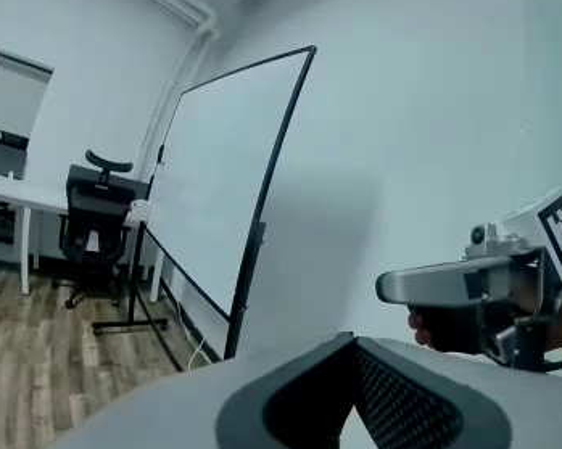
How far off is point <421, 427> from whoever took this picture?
~5.6 centimeters
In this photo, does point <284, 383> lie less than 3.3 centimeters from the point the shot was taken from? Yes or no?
no
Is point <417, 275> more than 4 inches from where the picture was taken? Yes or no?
yes
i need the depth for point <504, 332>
~14.2 centimeters
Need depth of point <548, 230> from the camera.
~13.4 centimeters
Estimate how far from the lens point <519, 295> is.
~13.7 centimeters
